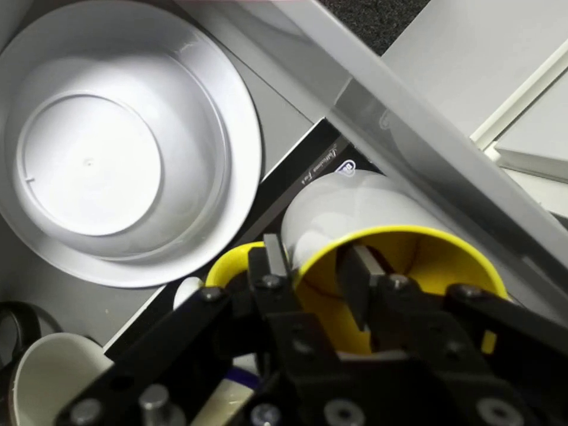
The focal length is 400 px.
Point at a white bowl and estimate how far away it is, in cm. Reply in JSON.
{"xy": [92, 30], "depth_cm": 21.9}
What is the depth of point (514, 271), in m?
0.236
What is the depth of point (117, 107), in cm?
18.9
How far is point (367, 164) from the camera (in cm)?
22.9
